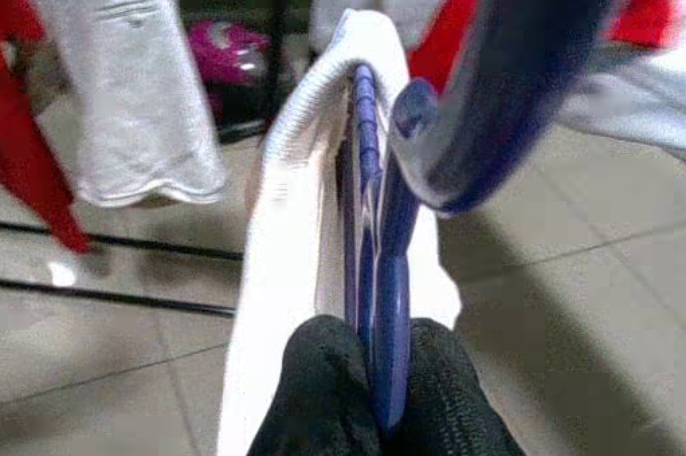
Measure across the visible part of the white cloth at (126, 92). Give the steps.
Real span ≈ 15.0 cm
Endpoints: (76, 105), (198, 75)
Apparent span = sqrt((198 - 76)^2 + (105 - 75)^2) = 126 px
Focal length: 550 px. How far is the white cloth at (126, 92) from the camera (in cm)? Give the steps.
Depth = focal length * real span / apparent span = 550 * 15.0 / 126 = 65.5 cm
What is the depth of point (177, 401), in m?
0.899
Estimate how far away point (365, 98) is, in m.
0.132
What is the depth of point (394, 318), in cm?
7.2
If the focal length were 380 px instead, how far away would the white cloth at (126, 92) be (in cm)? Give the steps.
Depth = focal length * real span / apparent span = 380 * 15.0 / 126 = 45.2 cm
